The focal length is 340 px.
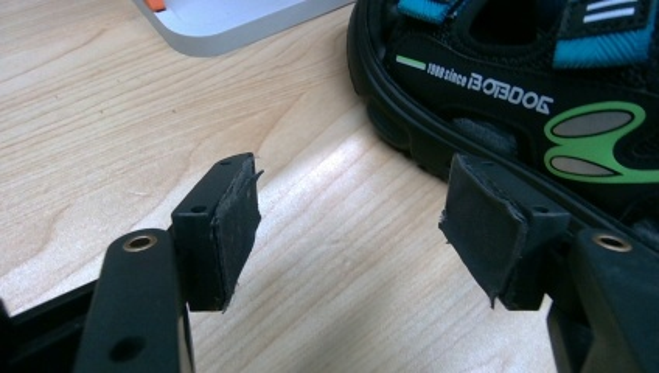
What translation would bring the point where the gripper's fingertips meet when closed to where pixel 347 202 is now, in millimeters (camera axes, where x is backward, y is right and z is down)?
(-29, 2, 11)

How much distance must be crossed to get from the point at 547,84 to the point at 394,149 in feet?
0.213

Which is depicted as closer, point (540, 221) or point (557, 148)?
point (540, 221)

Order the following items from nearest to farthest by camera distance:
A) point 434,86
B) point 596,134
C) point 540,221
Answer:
1. point 540,221
2. point 596,134
3. point 434,86

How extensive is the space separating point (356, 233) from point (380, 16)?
0.297ft

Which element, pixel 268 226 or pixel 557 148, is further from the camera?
pixel 268 226

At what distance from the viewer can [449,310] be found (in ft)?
0.388

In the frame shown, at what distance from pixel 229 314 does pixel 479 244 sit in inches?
3.17

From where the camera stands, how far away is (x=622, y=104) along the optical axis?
91mm

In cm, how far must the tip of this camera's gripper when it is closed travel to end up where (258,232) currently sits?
4.3

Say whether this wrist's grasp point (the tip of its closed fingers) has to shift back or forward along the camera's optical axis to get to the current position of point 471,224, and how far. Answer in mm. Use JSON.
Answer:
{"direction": "back", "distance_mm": 20}

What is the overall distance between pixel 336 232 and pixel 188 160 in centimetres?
6.8

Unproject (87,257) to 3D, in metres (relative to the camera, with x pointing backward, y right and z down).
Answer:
(-0.116, -0.084, 0.024)

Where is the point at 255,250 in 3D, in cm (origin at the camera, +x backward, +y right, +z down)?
(-12.3, -2.7, 2.3)

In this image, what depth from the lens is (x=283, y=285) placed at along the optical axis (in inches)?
4.63

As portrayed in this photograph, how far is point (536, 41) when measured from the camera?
103mm

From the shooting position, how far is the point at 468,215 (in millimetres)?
90

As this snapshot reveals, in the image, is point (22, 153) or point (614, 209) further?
point (22, 153)

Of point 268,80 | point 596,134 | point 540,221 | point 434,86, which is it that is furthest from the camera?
point 268,80

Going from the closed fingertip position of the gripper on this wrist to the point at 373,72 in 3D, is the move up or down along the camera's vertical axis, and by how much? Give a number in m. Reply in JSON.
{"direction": "up", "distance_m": 0.042}

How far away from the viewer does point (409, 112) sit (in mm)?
133

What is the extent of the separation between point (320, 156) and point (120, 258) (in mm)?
94

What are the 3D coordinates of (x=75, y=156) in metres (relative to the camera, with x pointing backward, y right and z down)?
(-0.137, -0.104, -0.013)

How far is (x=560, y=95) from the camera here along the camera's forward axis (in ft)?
0.327

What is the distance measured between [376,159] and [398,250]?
43 mm

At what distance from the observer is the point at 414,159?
0.478 ft

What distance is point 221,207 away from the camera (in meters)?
0.075
